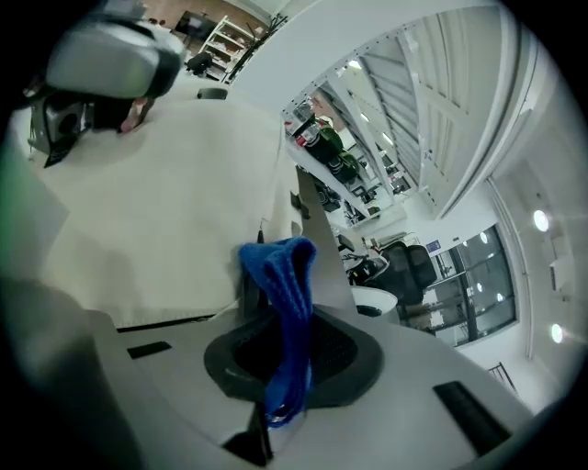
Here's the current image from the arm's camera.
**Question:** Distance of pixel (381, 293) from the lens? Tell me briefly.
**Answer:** Close to 618 millimetres.

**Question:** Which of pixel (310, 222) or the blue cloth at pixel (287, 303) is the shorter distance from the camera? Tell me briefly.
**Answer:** Closer: the blue cloth at pixel (287, 303)

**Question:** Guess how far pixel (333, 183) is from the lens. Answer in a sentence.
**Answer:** That's 1180 millimetres.

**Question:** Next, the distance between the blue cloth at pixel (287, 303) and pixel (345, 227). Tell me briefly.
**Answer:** Best guess: 2265 millimetres.

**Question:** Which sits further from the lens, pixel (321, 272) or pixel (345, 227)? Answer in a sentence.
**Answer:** Pixel (345, 227) is farther.

